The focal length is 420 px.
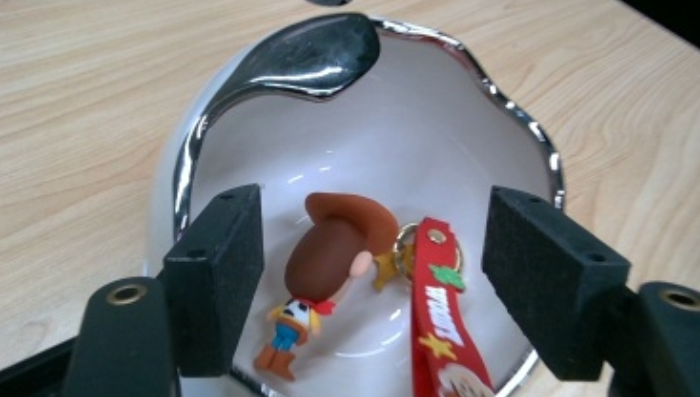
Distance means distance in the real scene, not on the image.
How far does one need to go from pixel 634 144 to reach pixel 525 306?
26.4 centimetres

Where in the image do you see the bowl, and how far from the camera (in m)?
(462, 144), 0.167 m

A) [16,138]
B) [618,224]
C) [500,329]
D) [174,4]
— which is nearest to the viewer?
[500,329]

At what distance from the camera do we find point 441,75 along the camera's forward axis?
0.152m

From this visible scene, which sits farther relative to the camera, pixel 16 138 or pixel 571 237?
pixel 16 138

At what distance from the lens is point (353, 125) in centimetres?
16.7

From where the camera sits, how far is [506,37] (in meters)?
0.335

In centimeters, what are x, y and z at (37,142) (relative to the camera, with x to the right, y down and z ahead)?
(-16.8, -3.0, 21.3)

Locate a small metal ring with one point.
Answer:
(403, 247)

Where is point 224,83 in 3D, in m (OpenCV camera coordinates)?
(-0.031, -0.028, 0.099)

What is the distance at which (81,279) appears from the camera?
0.180 m

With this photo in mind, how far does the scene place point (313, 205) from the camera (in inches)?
6.34

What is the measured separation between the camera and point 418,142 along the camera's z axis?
0.174m

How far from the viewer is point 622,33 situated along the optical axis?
1.201ft

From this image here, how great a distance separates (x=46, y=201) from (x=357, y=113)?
6.27 inches

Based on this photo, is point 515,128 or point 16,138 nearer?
point 515,128

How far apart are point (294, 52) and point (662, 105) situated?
1.084 feet

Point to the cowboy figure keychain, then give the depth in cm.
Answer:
[327, 270], 14.7 cm

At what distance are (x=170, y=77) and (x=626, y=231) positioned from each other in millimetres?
289

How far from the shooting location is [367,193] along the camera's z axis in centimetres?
17.8
